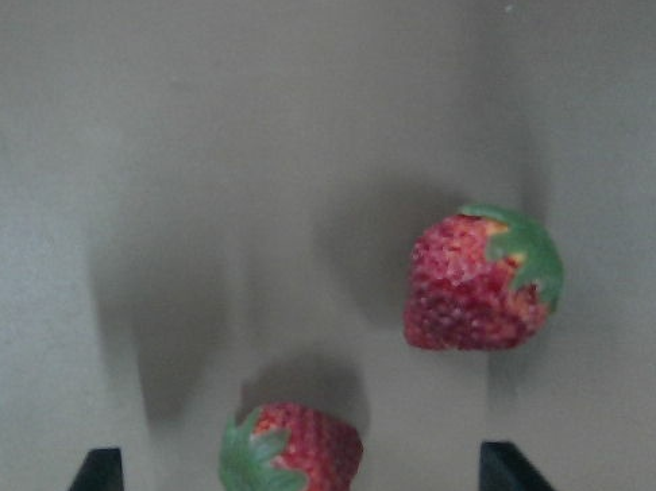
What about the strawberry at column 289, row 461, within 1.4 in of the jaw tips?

yes

